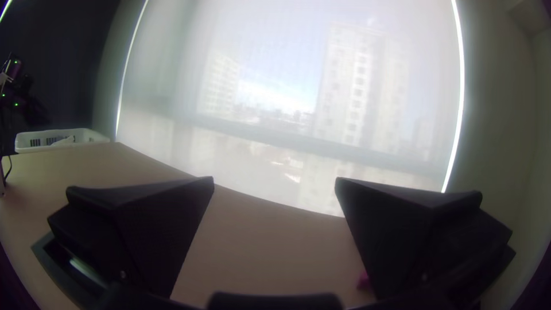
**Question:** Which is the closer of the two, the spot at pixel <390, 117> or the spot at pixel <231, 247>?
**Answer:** spot at pixel <231, 247>

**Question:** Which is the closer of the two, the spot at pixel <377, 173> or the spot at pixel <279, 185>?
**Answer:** spot at pixel <377, 173>

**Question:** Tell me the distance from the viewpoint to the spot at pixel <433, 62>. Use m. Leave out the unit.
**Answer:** 0.61

